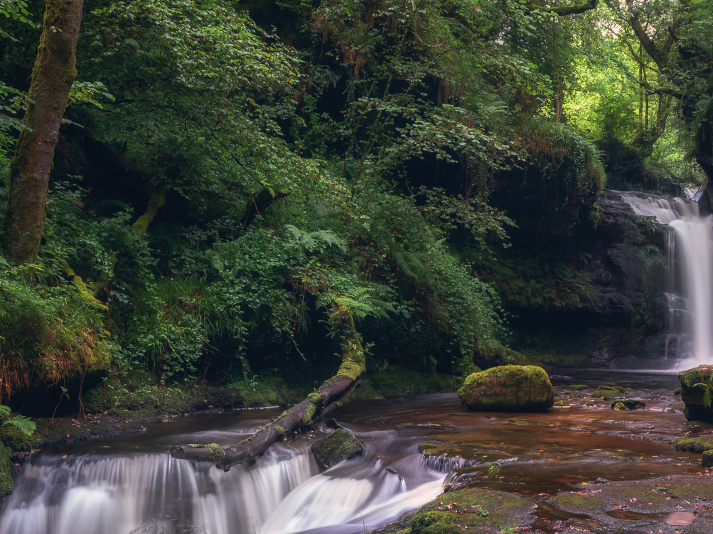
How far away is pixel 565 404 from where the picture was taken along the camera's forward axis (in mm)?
12617

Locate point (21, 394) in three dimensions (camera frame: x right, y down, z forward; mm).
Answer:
(-3902, 1654, 9278)

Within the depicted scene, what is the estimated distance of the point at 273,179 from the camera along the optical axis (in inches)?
507

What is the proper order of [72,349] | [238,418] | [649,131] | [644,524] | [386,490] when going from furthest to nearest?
[649,131], [238,418], [72,349], [386,490], [644,524]

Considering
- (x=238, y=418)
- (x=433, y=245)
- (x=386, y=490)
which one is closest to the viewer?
(x=386, y=490)

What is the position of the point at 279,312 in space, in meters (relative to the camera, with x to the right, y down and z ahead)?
(-1.24, 0.90, 12.87)

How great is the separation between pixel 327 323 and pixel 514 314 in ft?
29.1

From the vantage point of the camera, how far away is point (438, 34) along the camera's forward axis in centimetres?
1577

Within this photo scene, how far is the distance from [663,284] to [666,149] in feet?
30.3

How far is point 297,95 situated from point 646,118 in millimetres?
17610

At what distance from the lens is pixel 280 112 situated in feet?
47.6

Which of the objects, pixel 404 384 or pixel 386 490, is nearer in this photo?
pixel 386 490

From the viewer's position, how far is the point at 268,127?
13.7 m

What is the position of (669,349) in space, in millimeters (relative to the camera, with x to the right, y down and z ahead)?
(10435, 2683, 19994)

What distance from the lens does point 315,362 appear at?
13788 millimetres

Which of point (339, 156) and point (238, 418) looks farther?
point (339, 156)

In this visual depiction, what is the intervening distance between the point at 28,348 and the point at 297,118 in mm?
8248

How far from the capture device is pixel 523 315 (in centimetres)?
2056

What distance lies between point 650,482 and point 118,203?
34.3 ft

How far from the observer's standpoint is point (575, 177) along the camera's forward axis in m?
19.3

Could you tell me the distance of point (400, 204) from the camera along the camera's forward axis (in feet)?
50.9

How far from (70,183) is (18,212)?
324cm

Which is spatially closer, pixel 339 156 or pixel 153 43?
pixel 153 43
